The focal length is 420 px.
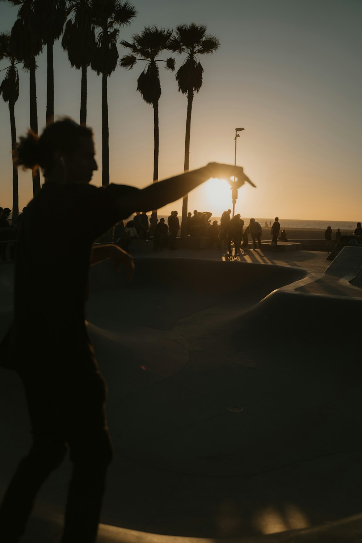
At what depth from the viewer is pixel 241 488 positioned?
11.8ft

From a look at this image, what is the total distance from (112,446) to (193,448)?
281 cm

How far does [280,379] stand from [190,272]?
9.01 metres

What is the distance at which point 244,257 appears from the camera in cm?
1783

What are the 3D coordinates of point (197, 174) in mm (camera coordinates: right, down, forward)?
(67, -393, 1683)

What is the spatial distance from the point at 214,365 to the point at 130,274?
485 centimetres

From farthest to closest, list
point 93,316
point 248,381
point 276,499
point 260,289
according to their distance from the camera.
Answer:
1. point 260,289
2. point 93,316
3. point 248,381
4. point 276,499

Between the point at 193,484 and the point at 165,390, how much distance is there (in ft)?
6.74

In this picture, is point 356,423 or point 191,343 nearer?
point 356,423

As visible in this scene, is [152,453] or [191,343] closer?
[152,453]

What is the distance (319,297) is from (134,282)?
27.7 feet

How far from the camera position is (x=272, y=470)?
3924 mm

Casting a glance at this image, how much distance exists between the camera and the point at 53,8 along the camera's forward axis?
67.0ft

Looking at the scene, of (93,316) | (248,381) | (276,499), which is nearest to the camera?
(276,499)

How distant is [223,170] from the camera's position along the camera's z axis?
5.79 feet

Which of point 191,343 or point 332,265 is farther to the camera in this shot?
point 332,265

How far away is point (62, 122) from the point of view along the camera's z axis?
5.72 feet

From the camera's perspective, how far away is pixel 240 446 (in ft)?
14.1

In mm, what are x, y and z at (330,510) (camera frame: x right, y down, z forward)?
(1170, 1874, 3264)

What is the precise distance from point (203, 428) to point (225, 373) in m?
1.76

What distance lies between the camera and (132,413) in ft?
16.3

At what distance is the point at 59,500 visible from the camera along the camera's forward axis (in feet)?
10.5

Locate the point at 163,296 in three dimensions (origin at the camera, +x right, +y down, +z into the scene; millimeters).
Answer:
(-555, 796, 13172)
